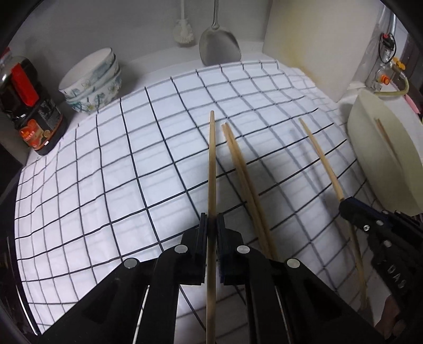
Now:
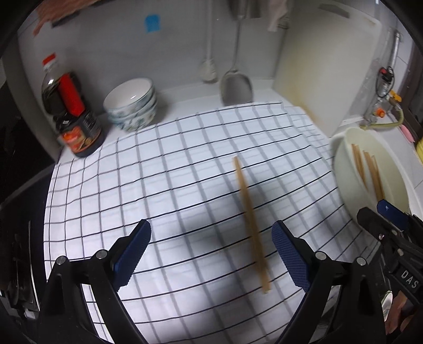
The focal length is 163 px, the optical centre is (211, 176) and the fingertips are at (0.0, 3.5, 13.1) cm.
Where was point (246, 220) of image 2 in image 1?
[248, 214]
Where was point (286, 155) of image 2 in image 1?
[292, 119]
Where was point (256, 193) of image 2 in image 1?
[259, 172]
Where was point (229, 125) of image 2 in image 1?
[213, 87]
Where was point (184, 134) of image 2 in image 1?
[154, 104]
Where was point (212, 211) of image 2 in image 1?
[195, 205]
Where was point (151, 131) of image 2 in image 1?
[115, 106]
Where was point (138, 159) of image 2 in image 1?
[98, 144]
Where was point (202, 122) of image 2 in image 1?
[177, 86]
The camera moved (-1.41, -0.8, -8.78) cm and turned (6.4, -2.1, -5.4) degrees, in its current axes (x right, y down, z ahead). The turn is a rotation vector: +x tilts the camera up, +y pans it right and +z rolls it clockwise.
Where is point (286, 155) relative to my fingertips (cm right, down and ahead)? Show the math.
In image 1: (292, 119)
Lens distortion: too large to triangulate
Depth by eye ≈ 31.6 cm
Right of the camera ≈ 15.9 cm
Down from the camera ≈ -4.5 cm
From the fingertips = (right, down, depth) - fingertips = (15.9, -4.5, 31.6) - (0.0, 3.5, 13.1) = (15.9, -8.0, 18.5) cm
Between the fingers? no
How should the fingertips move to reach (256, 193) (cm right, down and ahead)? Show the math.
In image 1: (259, 172)
Lens distortion: small
With the camera's turn undone = (259, 172) rotated by (-6.4, 2.1, 5.4) degrees = (265, 195)
Shift in x = 265 - 256 = 9 px, too small to triangulate
Depth by eye ≈ 26.7 cm
Right of the camera ≈ 7.6 cm
Down from the camera ≈ 3.0 cm
From the fingertips = (right, down, depth) - fingertips = (7.6, 3.0, 26.7) - (0.0, 3.5, 13.1) = (7.6, -0.5, 13.6) cm
Between the fingers? no
